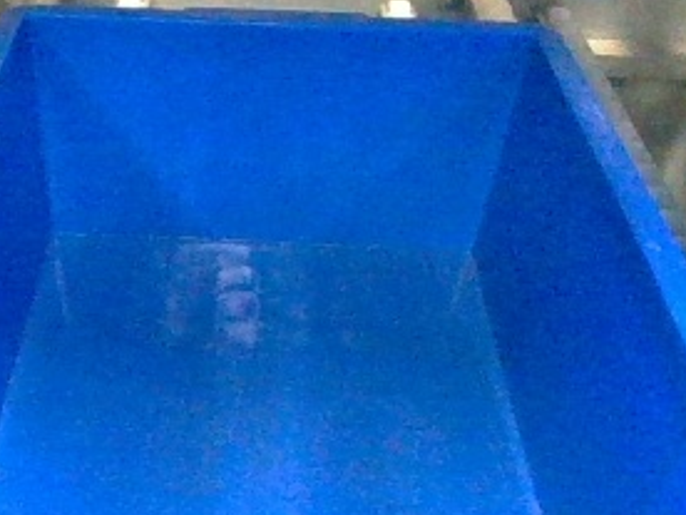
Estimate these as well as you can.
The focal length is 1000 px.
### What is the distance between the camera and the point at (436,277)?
0.751 m.

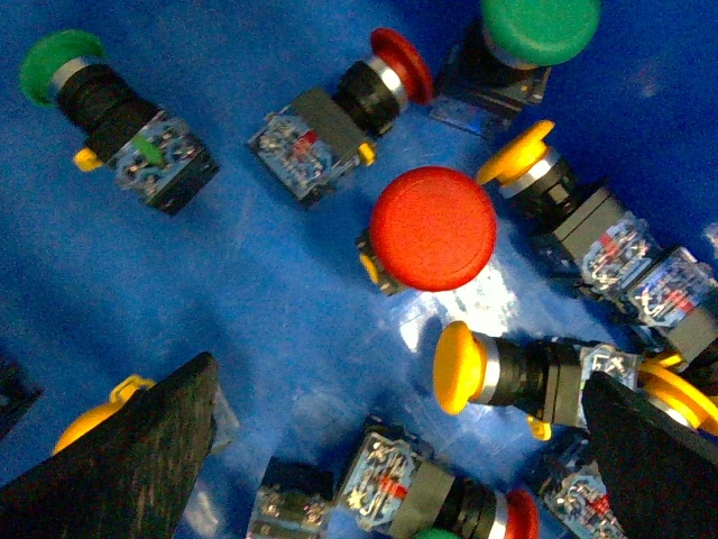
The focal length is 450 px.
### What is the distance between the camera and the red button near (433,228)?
0.131 m.

